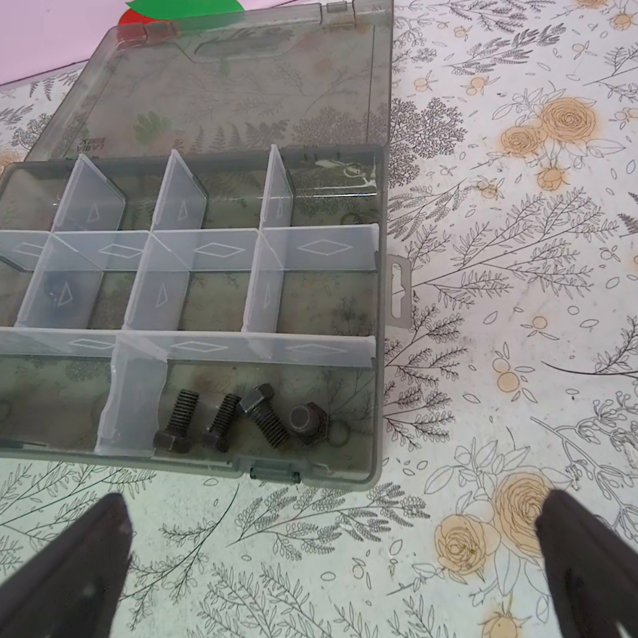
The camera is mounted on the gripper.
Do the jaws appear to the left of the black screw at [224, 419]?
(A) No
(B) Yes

A

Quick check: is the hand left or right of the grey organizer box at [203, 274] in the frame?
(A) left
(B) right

B

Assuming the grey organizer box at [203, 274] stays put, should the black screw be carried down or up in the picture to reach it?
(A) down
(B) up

B

